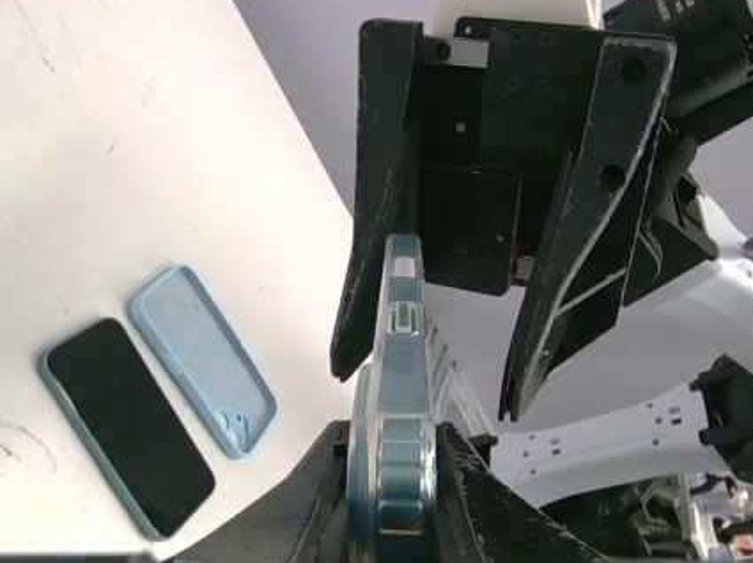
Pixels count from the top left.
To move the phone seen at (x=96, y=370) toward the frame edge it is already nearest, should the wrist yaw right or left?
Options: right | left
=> right
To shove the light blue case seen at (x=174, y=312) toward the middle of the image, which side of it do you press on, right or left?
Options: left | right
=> left
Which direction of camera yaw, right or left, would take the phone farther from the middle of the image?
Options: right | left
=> right
